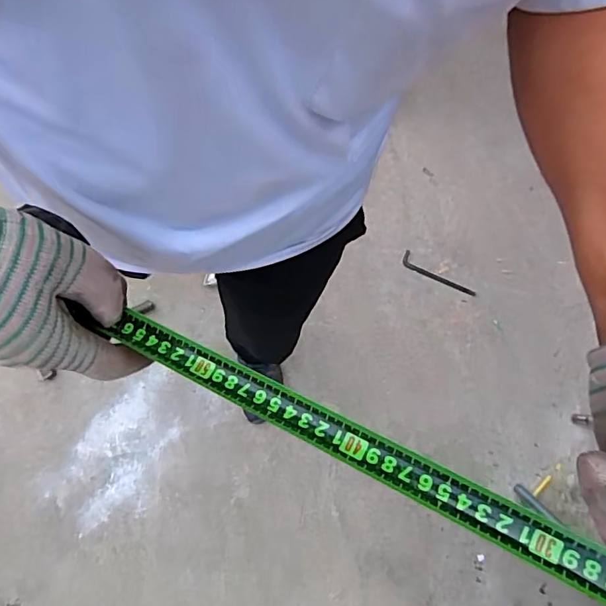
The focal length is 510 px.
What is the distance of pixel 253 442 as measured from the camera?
48.82 inches

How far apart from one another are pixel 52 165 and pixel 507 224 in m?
1.383

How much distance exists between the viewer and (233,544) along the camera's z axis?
3.897 feet

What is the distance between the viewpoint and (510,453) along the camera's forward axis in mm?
1286

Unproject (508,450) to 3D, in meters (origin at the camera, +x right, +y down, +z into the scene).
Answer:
(0.529, 0.381, 1.285)

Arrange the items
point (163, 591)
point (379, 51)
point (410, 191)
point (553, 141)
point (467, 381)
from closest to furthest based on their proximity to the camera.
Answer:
point (379, 51) → point (553, 141) → point (163, 591) → point (467, 381) → point (410, 191)

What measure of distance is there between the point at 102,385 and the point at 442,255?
948mm

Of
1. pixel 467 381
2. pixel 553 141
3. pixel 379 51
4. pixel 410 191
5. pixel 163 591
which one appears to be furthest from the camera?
pixel 410 191

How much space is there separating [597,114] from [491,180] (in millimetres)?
1328

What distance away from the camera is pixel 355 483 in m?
1.227

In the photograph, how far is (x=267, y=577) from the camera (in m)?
1.175

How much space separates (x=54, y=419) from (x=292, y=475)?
1.936 feet

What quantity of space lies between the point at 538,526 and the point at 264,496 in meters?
1.074

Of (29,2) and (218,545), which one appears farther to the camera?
(218,545)

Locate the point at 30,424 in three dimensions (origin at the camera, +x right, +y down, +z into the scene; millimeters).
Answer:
(-648, 293, 1205)

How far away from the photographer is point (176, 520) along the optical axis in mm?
1180

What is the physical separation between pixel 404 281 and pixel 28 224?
1.192 metres

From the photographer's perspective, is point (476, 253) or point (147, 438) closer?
point (147, 438)

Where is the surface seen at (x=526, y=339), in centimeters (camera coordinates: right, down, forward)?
(61.5, 10.4, 139.0)

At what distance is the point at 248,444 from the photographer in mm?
1238

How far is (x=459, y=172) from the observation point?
151.6 centimetres

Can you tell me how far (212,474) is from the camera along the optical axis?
3.974ft

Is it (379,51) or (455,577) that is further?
(455,577)
